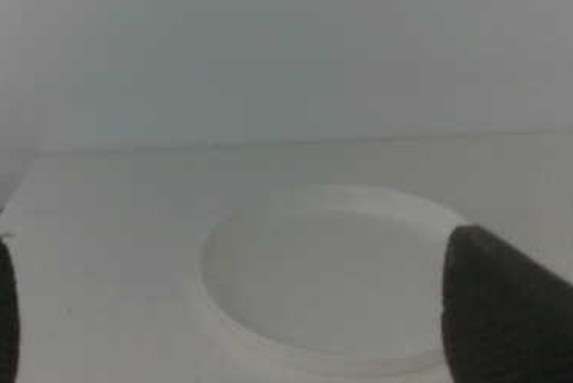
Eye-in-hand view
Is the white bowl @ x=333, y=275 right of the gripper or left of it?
Right, I think.
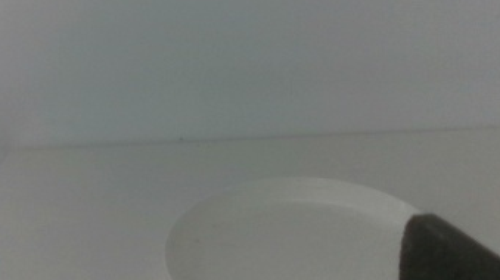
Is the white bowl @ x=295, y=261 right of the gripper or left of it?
Right, I think.
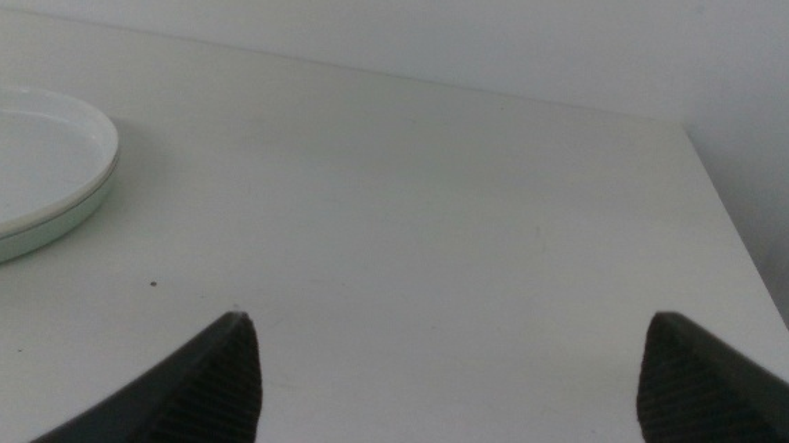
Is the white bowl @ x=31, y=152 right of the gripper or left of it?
Left, I think.
